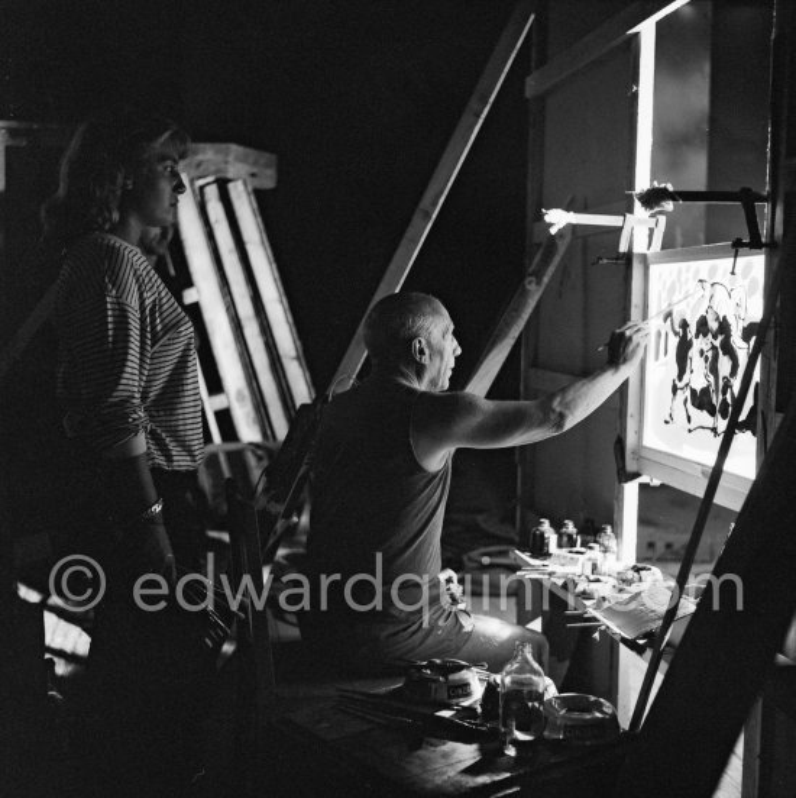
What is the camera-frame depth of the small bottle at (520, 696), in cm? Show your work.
Edges: (524, 642), (522, 741)
Physical span across the view ~ 30.5 cm
Apparent span = sqrt((524 - 522)**2 + (741 - 642)**2) = 99 px
Focal length ~ 950 px
Distance from the camera = focal length * physical span / apparent span = 950 * 30.5 / 99 = 292.7 cm
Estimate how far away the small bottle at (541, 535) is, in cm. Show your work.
Edges: (543, 518), (543, 557)
Physical span across the view ~ 18.5 cm
Apparent span = 557 - 518 = 39 px
Distance from the camera = focal length * physical span / apparent span = 950 * 18.5 / 39 = 450.6 cm
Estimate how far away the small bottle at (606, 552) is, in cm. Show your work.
Edges: (604, 524), (611, 573)
Physical span across the view ~ 22.8 cm
Apparent span = sqrt((611 - 604)**2 + (573 - 524)**2) = 49 px
Distance from the camera = focal length * physical span / apparent span = 950 * 22.8 / 49 = 442.0 cm
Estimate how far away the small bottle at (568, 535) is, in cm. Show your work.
Edges: (568, 519), (567, 548)
Physical span across the view ~ 13.7 cm
Apparent span = sqrt((568 - 567)**2 + (548 - 519)**2) = 29 px
Distance from the camera = focal length * physical span / apparent span = 950 * 13.7 / 29 = 448.8 cm
